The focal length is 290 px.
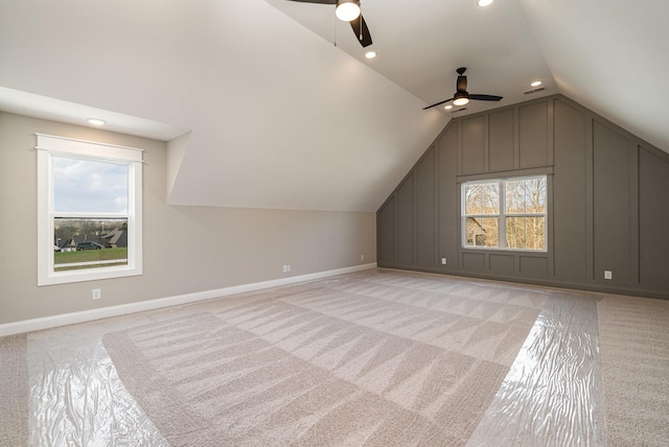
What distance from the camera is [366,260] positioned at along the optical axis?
7.25 meters

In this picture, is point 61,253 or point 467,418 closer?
point 467,418

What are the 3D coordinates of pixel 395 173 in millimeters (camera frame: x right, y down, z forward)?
(1403, -1139, 6613)

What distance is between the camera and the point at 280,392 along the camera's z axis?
6.56 feet

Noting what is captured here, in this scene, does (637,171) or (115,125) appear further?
(637,171)

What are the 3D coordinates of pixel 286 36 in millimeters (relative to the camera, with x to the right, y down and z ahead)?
(-502, -1979, 3041)

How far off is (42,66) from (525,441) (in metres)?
4.37

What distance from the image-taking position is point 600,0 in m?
2.07

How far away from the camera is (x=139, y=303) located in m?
3.79

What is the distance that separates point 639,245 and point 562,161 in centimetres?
169

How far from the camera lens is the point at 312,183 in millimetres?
5332

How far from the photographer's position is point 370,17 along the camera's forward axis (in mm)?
2988

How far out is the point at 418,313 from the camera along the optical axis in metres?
3.71

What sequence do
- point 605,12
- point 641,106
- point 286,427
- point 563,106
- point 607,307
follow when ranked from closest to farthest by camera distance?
point 286,427 → point 605,12 → point 641,106 → point 607,307 → point 563,106

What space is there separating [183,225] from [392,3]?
379cm

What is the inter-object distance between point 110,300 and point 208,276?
1220 millimetres

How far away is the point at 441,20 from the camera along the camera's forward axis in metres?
3.04

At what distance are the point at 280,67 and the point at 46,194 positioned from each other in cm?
297

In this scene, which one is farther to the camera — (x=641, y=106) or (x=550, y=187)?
(x=550, y=187)

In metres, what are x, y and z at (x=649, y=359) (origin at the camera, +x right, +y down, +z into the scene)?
(2.67, 1.16, 2.45)

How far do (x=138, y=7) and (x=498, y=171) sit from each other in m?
5.87

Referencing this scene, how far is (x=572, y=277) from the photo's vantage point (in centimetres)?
493

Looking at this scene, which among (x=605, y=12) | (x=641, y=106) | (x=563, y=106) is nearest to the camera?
(x=605, y=12)
